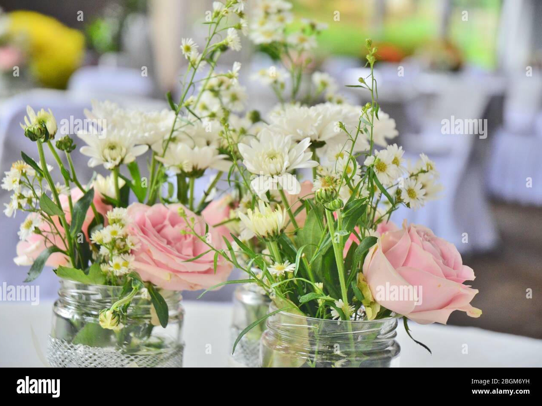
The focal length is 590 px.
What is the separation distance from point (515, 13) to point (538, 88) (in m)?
2.02

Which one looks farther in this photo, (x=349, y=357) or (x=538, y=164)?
(x=538, y=164)

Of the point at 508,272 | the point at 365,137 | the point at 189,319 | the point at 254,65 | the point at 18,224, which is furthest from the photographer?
the point at 254,65

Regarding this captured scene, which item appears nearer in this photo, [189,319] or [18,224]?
[189,319]

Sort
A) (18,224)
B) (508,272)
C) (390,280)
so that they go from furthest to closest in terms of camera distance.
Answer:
(508,272), (18,224), (390,280)

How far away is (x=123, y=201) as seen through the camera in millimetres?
547

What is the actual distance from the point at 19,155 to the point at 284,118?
1.09 meters

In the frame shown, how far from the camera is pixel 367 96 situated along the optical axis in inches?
139

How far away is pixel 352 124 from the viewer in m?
0.47

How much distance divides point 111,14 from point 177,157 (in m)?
5.31

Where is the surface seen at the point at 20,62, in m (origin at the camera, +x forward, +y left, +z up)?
(2.69, 1.15, 0.64)

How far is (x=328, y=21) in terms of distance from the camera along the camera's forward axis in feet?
27.1

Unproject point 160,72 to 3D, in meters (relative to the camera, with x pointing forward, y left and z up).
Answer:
(3.56, 0.67, 0.79)

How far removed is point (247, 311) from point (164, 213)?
19 cm

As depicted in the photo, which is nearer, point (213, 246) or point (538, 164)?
point (213, 246)

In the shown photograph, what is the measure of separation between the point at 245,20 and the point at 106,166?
0.56 ft

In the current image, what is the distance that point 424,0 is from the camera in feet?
24.1

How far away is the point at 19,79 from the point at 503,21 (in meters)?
5.67

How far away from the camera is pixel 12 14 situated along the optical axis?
165 inches

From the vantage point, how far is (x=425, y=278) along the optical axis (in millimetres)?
419

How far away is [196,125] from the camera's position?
54cm

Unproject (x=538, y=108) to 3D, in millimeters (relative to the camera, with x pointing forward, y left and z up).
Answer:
(4738, -2161, 763)

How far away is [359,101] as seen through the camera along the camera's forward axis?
11.1ft
